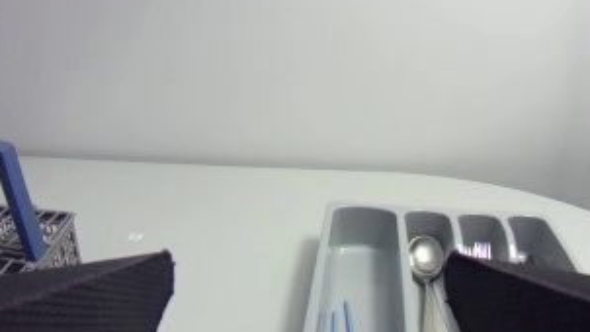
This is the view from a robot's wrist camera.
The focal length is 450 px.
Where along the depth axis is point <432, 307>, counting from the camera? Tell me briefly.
In camera coordinates, point <432, 307> has a depth of 428 millimeters.
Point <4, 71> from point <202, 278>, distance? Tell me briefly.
The direct distance between point <4, 71> and point <202, 278> works out to 653 millimeters.
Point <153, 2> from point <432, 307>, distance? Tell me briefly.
The 3D distance between point <153, 2> and point <432, 307> comes to 644 millimeters.
